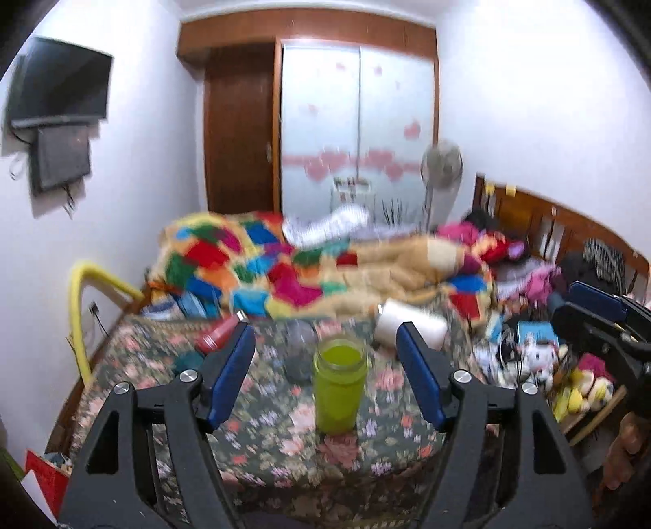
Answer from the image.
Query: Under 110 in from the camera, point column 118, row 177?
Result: yes
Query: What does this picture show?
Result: A cluttered bedroom seen past a black and blue gripper, with a green jar on a flower-patterned surface in front of a bed heaped with blankets and clothes.
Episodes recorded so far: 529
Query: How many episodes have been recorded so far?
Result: 529 episodes
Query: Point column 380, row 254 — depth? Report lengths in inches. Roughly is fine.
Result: Its depth is about 37 in.
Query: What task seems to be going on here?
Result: The gripper seems to be reaching for the green jar.
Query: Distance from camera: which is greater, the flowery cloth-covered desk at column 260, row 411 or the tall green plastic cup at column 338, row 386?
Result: It would be the flowery cloth-covered desk.
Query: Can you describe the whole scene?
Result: A gripper with blue pads faces a surface covered in dark floral cloth, where a green jar, a white roll and a red bottle-like item sit. Behind it is a bed piled with a colourful blanket, clothes and soft toys. A screen hangs on the left wall, and a fan stands near a wardrobe with pink hearts on its pale doors.
